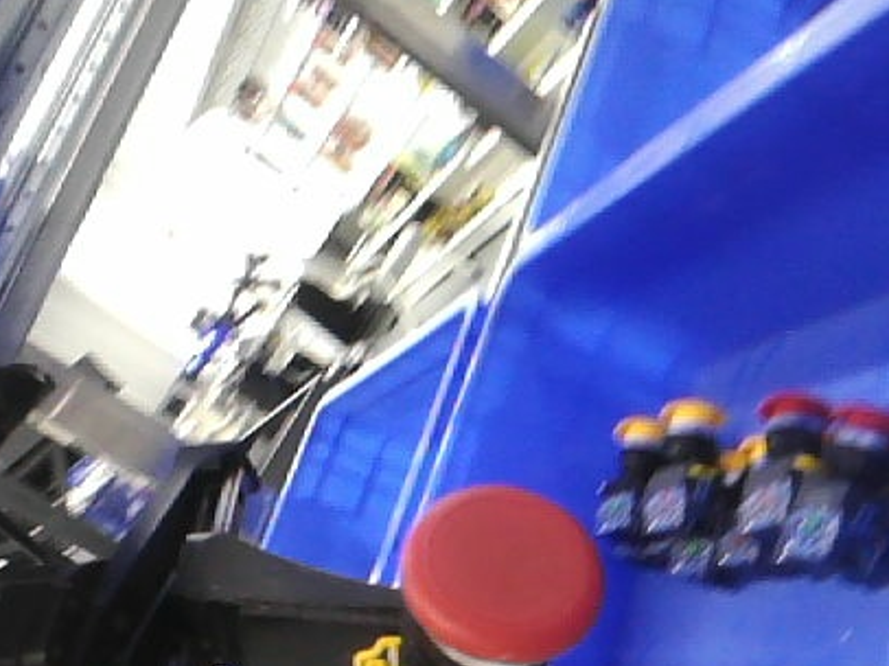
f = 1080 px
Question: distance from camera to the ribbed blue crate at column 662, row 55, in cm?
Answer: 79.3 centimetres

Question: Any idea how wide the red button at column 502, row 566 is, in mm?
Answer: 36 millimetres

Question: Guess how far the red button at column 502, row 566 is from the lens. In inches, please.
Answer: 7.7 inches

